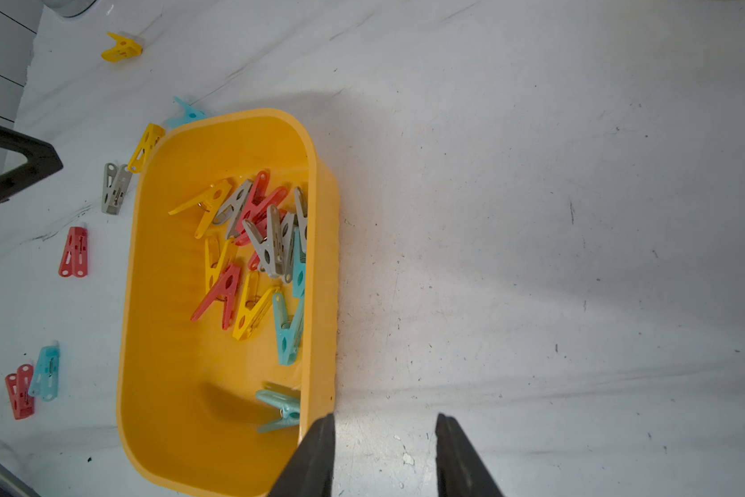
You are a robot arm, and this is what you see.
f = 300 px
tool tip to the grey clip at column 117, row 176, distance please 16in
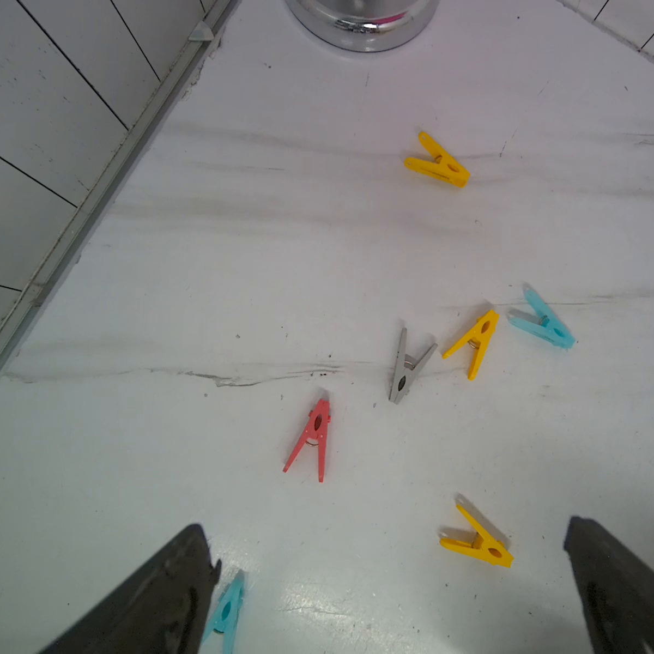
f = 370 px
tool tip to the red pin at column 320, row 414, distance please 7in
